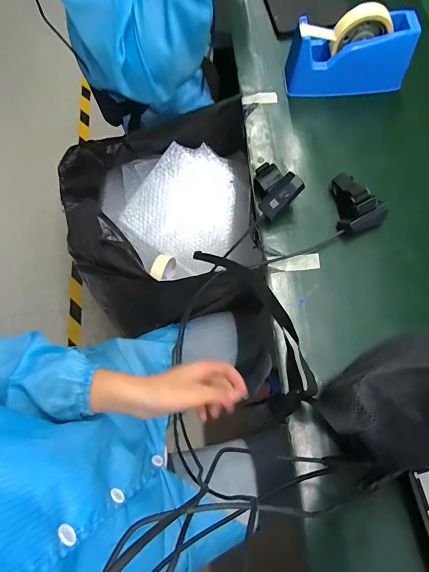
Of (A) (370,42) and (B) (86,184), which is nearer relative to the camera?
(A) (370,42)

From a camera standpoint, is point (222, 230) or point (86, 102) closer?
point (222, 230)

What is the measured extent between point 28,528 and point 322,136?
0.653 metres

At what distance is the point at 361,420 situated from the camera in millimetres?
325

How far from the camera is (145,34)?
45.5cm

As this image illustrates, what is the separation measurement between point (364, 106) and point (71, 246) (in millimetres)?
665

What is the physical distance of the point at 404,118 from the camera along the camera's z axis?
1.958 feet

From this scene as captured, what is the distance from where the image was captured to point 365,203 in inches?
18.43

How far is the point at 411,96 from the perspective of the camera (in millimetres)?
597

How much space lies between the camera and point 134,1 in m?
0.425

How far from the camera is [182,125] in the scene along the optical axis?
0.654m

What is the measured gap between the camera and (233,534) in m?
0.514

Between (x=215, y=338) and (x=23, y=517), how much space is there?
0.419 meters

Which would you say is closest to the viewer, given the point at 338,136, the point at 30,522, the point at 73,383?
the point at 30,522

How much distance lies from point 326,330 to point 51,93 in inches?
71.30

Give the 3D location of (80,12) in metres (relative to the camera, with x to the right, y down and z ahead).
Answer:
(-0.178, -0.363, 0.451)

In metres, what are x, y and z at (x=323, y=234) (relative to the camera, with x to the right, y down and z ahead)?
(0.170, -0.080, 0.506)

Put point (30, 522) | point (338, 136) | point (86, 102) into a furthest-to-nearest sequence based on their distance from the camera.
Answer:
1. point (86, 102)
2. point (338, 136)
3. point (30, 522)

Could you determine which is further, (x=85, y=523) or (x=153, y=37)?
(x=153, y=37)

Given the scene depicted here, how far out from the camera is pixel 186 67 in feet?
1.663

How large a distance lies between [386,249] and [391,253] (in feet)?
0.033

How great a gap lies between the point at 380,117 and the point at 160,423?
67.0 centimetres

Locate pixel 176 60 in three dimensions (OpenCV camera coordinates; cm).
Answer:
(-5.5, -33.1, 49.3)
